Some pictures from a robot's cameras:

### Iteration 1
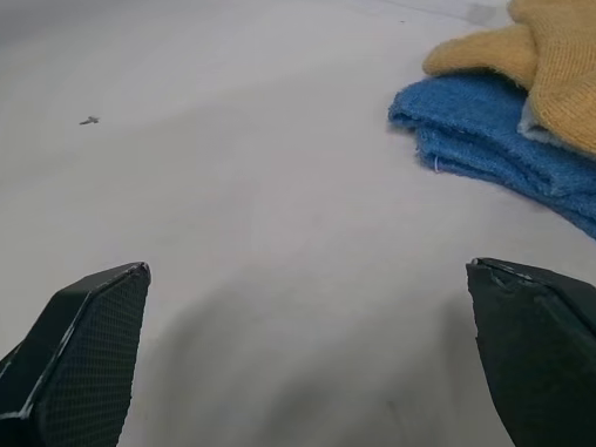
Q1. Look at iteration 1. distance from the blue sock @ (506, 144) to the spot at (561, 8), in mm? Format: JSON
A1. {"value_mm": 85}


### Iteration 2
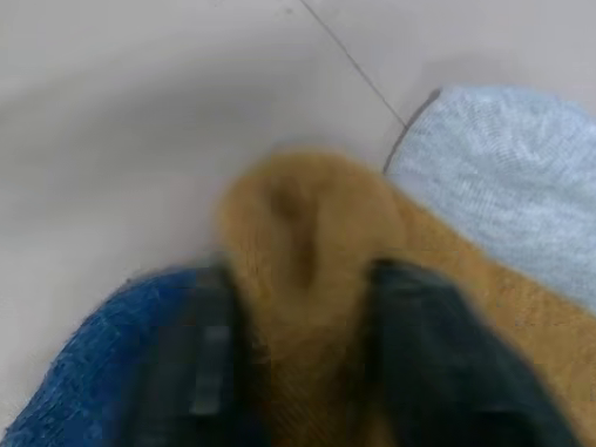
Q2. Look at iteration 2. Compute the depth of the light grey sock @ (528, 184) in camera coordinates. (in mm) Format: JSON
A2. {"value_mm": 139}

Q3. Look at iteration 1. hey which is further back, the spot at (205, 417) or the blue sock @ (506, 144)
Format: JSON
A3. {"value": "blue sock @ (506, 144)"}

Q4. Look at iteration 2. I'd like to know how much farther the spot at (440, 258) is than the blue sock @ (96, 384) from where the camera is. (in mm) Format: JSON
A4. {"value_mm": 30}

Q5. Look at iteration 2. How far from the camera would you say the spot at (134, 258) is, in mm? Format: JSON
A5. {"value_mm": 109}

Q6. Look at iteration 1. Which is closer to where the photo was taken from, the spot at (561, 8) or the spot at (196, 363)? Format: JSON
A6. {"value": "spot at (196, 363)"}

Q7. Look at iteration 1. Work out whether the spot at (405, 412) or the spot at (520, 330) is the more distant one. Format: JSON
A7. {"value": "spot at (405, 412)"}

